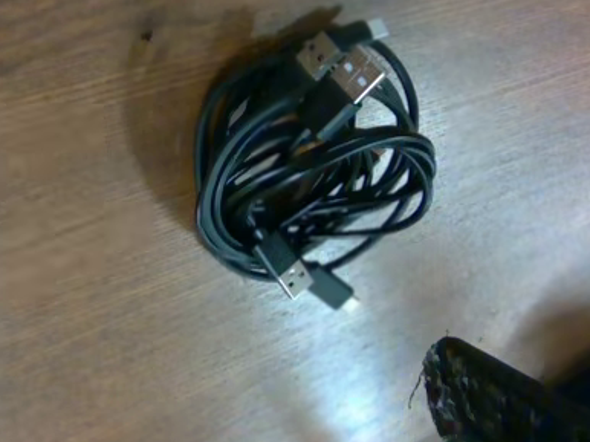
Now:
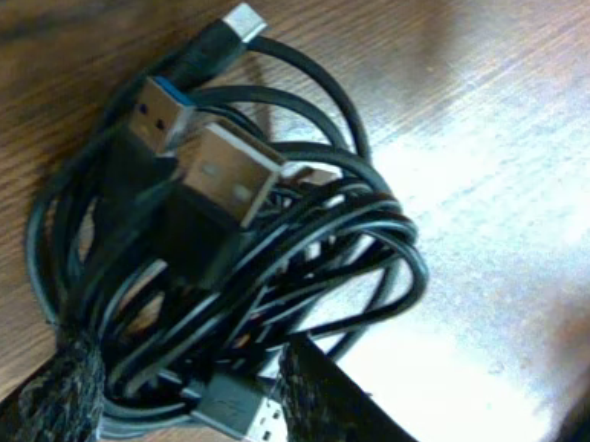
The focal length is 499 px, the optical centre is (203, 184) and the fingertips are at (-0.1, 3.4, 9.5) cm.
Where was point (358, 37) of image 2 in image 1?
[455, 28]
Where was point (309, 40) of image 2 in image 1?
[423, 22]
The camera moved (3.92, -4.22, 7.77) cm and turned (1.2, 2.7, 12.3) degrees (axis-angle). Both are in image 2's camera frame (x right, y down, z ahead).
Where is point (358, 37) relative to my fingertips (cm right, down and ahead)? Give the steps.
Same point in image 1: (455, 28)
Lens distortion: small
With the camera's turn undone = (455, 28) rotated by (-1.2, -2.7, -12.3) degrees = (388, -4)
Shift in y = -4 - 37 = -41 px
Pixels from centre = -4 - 184 = -188 px
Depth = (focal length × move down - pixels from centre × move ahead) / shift = (499 × (-4.22) - (-188) × 7.77) / (-41) = (-2105.78 - (-1460.76)) / (-41) = -645.02 / (-41) = 15.7 cm
Right of the camera = (x - centre x) × depth / focal length = (358 - 203) × 15.7 / 499 = 4.9 cm
Down from the camera = (y - centre y) × depth / focal length = (37 - 184) × 15.7 / 499 = -4.6 cm
Offset = (right, down, depth) - fingertips = (4.9, -4.6, 15.7) - (-0.1, 3.4, 9.5) = (5.0, -8.0, 6.2) cm
If I closed now, would that point be between the fingertips? no
